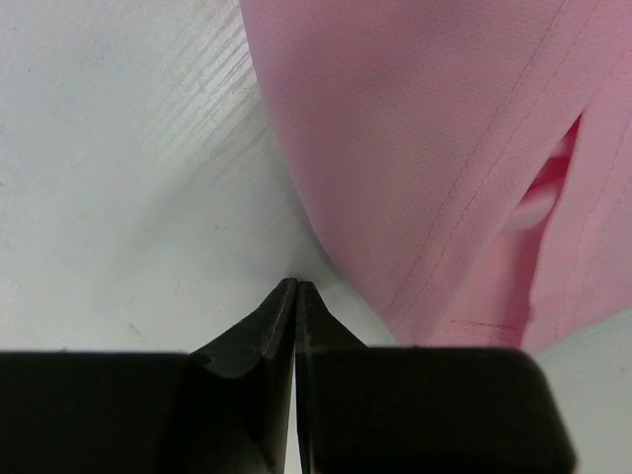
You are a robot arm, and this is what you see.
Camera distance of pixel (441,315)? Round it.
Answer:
About 0.13 m from the camera.
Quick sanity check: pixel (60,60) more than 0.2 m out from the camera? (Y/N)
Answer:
N.
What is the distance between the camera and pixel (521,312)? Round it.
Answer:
Its depth is about 0.14 m.
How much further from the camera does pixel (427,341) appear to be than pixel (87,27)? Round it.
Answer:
Just about 0.03 m.
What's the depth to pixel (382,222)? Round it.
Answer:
I'd say 0.12 m.
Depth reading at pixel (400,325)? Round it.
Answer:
I'd say 0.14 m.
